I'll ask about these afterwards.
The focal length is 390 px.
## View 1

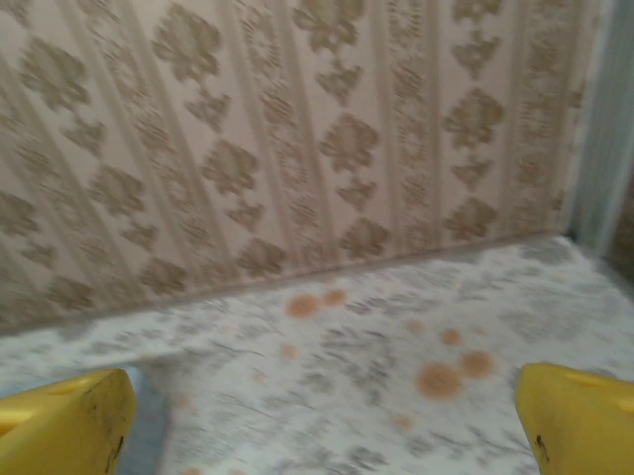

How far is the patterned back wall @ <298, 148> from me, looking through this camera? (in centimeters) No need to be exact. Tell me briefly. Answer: About 44 centimeters.
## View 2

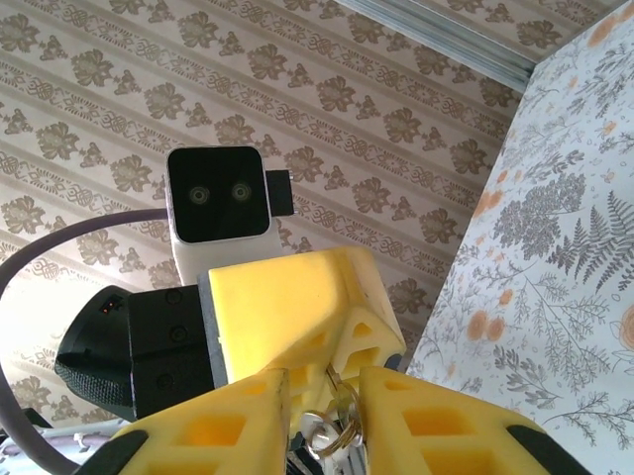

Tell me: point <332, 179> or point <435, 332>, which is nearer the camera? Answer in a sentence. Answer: Point <435, 332> sits closer.
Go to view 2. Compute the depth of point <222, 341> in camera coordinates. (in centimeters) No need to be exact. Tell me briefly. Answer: Looks like 9 centimeters.
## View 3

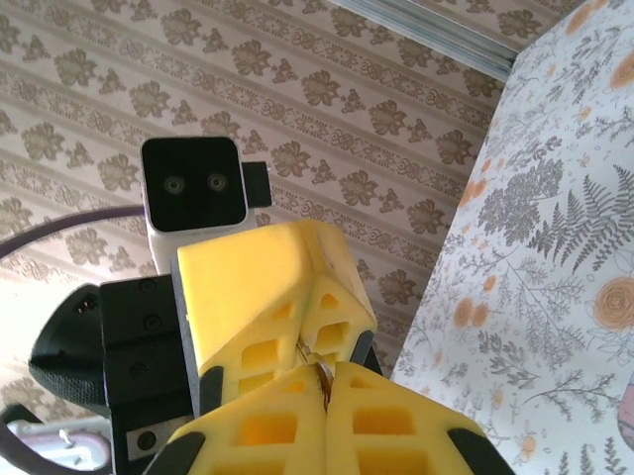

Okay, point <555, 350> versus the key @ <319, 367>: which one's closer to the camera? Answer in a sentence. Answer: The nearer one is the key @ <319, 367>.
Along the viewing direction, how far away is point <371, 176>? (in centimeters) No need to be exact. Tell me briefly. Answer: Depth: 71 centimeters.
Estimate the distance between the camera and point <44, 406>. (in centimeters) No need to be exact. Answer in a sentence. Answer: I'd say 68 centimeters.
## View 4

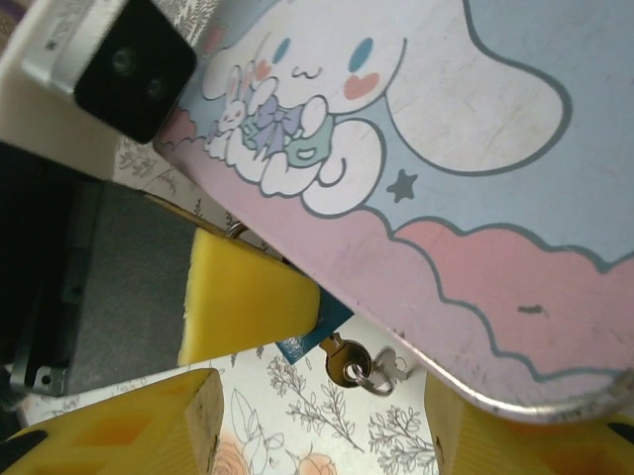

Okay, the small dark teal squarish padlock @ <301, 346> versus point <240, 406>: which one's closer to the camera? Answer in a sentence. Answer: Pretty sure it's the small dark teal squarish padlock @ <301, 346>.
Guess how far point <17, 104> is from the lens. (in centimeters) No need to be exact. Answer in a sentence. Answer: I'd say 12 centimeters.
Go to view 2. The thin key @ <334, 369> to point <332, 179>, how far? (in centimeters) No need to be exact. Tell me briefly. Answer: Somewhere around 62 centimeters.
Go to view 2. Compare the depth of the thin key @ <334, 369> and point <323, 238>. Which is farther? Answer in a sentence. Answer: I think point <323, 238>.
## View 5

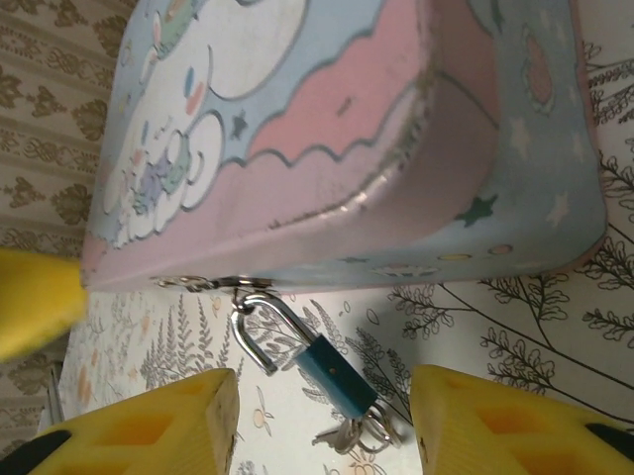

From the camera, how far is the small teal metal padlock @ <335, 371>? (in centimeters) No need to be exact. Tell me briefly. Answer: About 11 centimeters from the camera.
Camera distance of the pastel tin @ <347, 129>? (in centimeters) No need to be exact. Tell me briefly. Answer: Looks like 4 centimeters.
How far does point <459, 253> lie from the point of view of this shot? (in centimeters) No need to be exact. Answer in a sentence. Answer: I'd estimate 7 centimeters.
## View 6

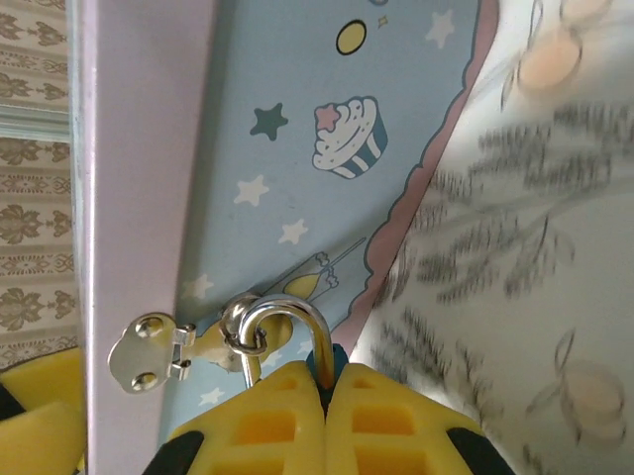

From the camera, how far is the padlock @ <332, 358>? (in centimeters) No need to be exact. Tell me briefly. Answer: 9 centimeters or so.
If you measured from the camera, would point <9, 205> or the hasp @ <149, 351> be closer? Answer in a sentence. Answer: The hasp @ <149, 351> is closer to the camera.
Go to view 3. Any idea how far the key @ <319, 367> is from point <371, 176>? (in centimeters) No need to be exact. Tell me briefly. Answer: roughly 65 centimeters
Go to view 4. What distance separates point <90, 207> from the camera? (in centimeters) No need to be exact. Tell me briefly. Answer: 11 centimeters from the camera.
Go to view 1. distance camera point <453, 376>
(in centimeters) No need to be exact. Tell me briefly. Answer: Estimated at 36 centimeters.
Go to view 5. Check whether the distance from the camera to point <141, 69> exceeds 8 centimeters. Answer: Yes
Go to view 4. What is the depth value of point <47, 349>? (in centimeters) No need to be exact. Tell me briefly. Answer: 11 centimeters or so.
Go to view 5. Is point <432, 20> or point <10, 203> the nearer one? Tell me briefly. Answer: Should be point <432, 20>.
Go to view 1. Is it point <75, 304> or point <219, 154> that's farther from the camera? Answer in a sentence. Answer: Point <75, 304> is further away.
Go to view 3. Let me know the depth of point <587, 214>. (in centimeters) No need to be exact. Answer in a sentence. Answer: Its depth is about 34 centimeters.
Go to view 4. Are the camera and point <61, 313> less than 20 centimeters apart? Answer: Yes
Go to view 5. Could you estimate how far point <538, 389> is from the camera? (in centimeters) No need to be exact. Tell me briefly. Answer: Estimated at 9 centimeters.
